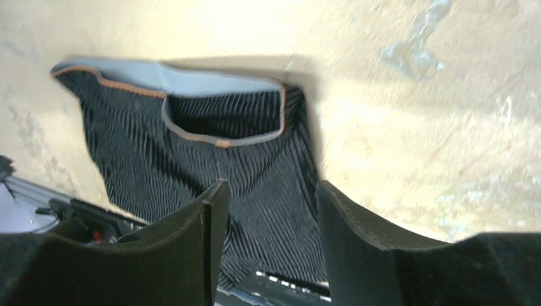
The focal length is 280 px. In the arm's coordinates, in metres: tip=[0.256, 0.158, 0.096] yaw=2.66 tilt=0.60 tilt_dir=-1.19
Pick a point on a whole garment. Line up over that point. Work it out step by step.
Whole garment: at (186, 127)
Where the gripper would land: (324, 128)
Error right in the image ≈ -0.137 m
Error up in the image ≈ -0.024 m
Image right, in the arm's axes = (cos(yaw), sin(yaw)) = (cos(2.66), sin(2.66)) = (-0.886, 0.463)
Image up, in the arm's axes = (-sin(yaw), cos(yaw)) = (-0.463, -0.886)
Move = error right × image right + error up × image up = -0.137 × (-0.886, 0.463) + (-0.024) × (-0.463, -0.886) = (0.132, -0.042) m
Target = tip + move = (0.256, 0.158) + (0.132, -0.042) = (0.388, 0.116) m
Length of the move = √(0.132² + (-0.042)²) = 0.139 m
Lined up to begin with (within 0.02 m)? 0.139 ≥ 0.02, so no
